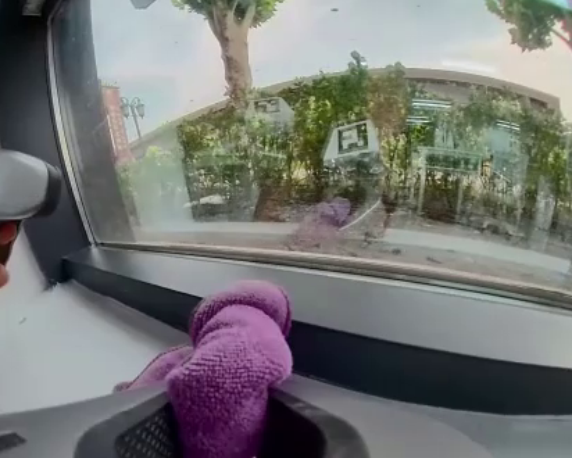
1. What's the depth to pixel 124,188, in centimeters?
27.8
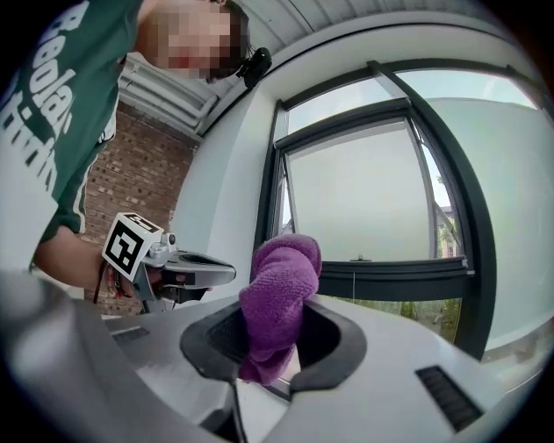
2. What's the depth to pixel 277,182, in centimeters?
74.2
